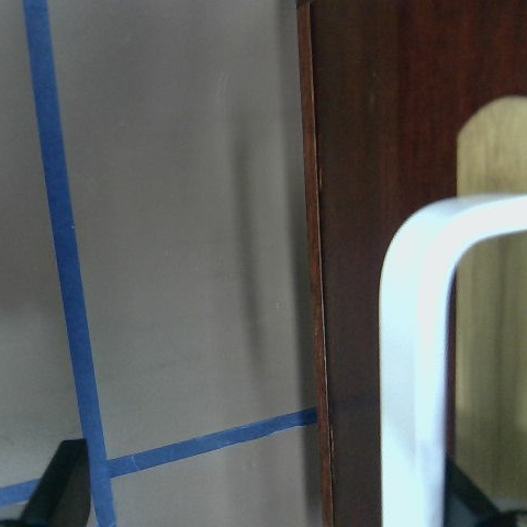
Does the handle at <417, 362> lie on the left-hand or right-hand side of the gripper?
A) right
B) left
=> A
